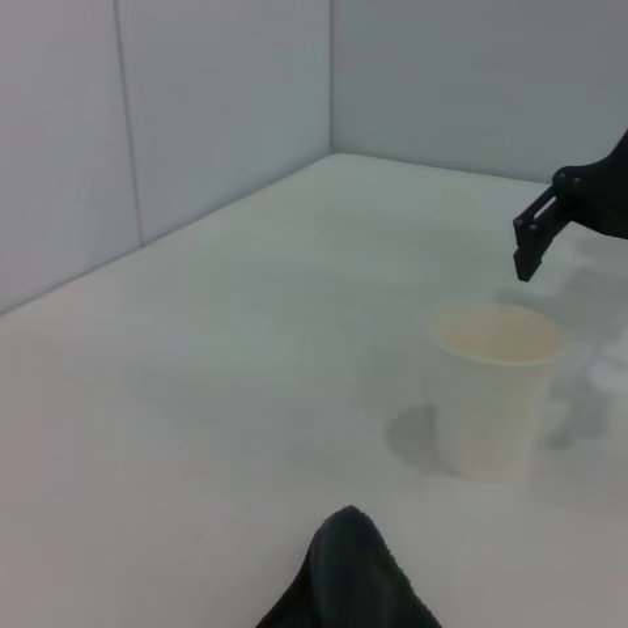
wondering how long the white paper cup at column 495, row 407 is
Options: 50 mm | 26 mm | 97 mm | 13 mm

97 mm

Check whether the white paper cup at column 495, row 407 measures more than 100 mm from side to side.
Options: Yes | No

No

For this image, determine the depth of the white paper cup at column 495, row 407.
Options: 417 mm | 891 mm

417 mm

